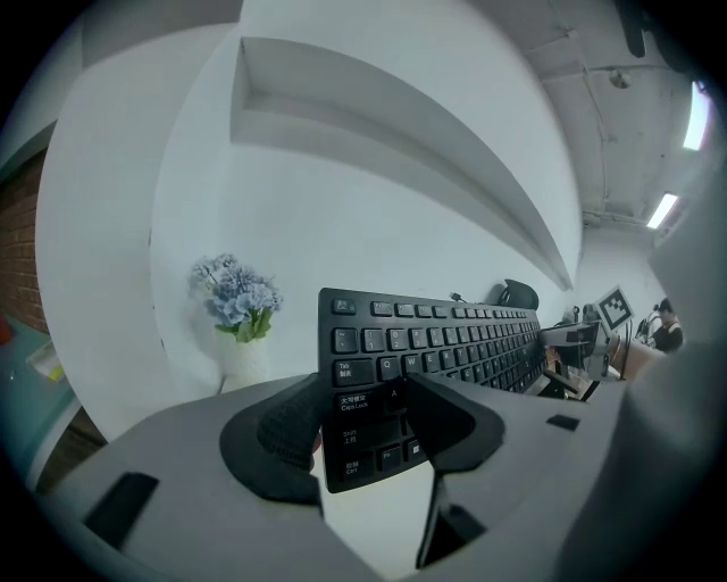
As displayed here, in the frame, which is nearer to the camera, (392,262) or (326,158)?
(326,158)

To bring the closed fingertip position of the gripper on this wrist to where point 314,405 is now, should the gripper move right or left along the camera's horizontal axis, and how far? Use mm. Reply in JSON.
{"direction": "left", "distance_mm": 35}

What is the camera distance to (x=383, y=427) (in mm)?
89

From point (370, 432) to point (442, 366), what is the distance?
2.60 inches

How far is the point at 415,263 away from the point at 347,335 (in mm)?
474

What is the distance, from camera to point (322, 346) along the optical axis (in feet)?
0.312

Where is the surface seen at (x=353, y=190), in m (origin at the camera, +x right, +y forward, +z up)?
(-0.031, 0.395, 0.248)

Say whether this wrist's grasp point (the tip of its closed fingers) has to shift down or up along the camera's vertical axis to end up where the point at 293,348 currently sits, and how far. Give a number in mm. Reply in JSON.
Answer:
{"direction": "down", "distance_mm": 104}

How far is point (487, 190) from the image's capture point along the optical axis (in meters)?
0.563

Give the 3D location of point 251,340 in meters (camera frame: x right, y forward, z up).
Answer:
(-0.217, 0.282, -0.097)

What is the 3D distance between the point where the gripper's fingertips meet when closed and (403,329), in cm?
3.2

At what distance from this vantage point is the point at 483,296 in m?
0.758

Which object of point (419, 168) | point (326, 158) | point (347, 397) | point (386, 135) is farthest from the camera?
point (419, 168)

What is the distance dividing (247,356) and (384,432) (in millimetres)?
318

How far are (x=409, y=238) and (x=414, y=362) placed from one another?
1.486ft

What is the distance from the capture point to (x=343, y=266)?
1.421ft

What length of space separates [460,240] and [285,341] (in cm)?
68.6

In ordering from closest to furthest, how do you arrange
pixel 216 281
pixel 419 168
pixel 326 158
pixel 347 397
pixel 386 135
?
pixel 347 397 → pixel 216 281 → pixel 326 158 → pixel 386 135 → pixel 419 168

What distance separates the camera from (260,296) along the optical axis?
9.98 inches

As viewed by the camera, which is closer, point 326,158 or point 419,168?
point 326,158

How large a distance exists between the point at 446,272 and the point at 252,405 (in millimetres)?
663

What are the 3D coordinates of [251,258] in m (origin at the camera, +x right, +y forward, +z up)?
(-0.254, 0.336, 0.068)

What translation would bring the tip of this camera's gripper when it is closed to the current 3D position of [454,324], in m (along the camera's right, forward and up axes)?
(0.062, 0.015, 0.025)

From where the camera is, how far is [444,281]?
612 mm

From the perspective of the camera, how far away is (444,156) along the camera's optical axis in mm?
441

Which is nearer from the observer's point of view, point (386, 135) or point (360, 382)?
point (360, 382)

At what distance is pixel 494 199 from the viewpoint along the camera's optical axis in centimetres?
61.2
